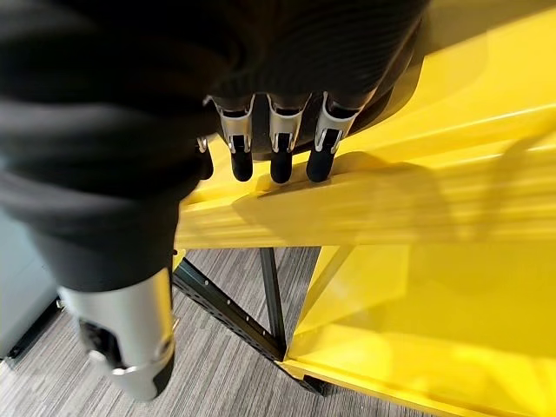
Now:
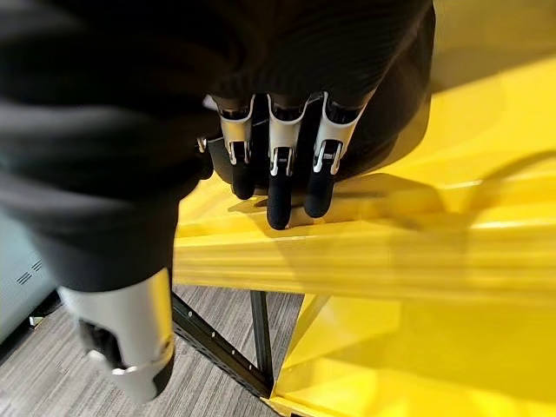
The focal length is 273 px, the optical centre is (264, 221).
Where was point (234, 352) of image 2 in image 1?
[248, 318]
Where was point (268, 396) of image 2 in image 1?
[281, 359]
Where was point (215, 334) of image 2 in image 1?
[230, 301]
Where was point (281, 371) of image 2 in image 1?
[293, 337]
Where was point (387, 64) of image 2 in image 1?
on the gripper
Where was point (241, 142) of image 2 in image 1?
moved
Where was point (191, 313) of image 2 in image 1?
[207, 282]
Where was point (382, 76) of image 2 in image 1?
on the gripper
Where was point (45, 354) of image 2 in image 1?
[73, 334]
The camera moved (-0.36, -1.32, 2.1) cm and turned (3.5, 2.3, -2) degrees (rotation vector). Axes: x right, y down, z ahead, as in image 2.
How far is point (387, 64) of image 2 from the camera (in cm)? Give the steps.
Match in image 1: it moves with the camera, so can't triangulate
Depth by eye ~ 7.2 cm
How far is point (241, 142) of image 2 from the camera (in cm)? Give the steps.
Match in image 1: it moved, so can't triangulate
Depth by eye ~ 13.2 cm
